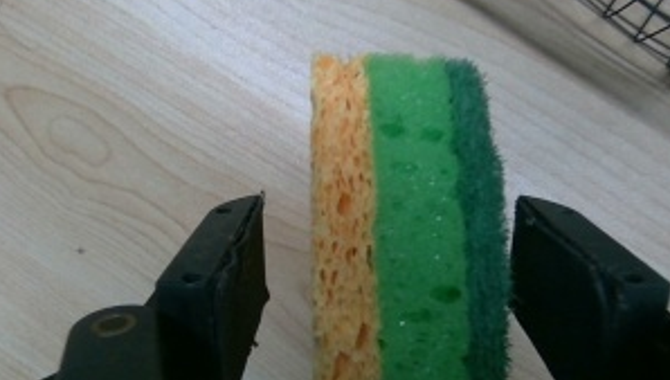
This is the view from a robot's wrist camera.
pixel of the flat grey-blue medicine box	flat grey-blue medicine box not found
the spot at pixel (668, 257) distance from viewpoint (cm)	15.8
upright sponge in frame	Y
